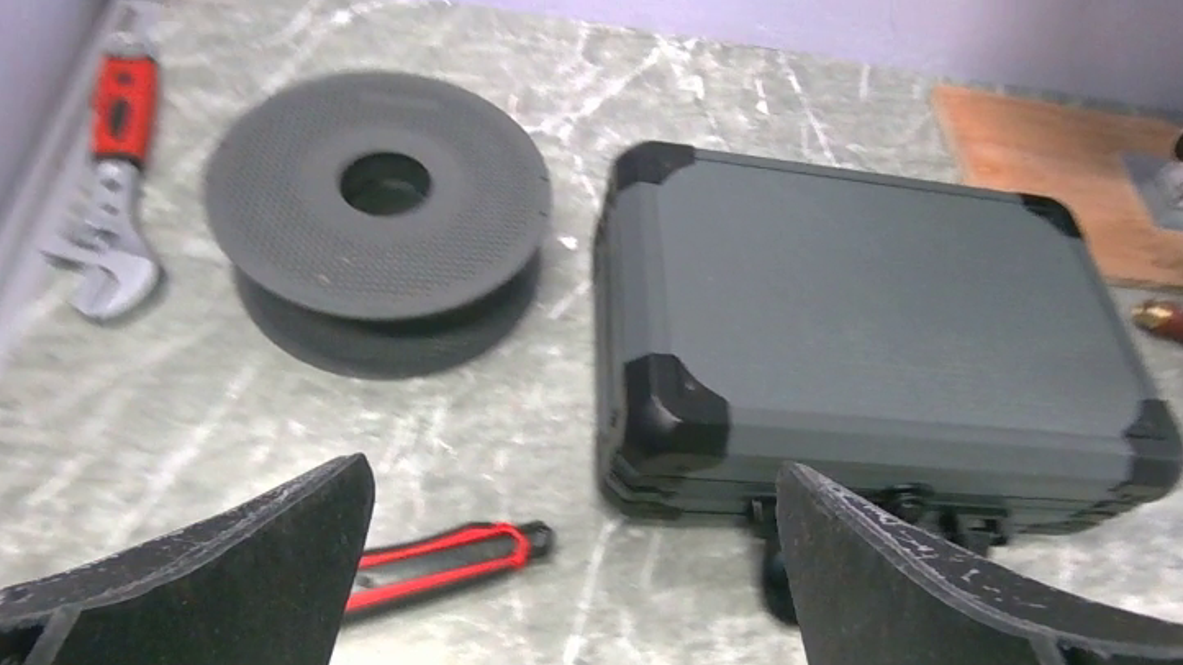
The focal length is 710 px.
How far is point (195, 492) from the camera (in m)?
0.377
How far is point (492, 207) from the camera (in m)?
0.425
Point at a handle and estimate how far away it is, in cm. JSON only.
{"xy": [126, 84], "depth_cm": 48.9}
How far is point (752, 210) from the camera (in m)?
0.412
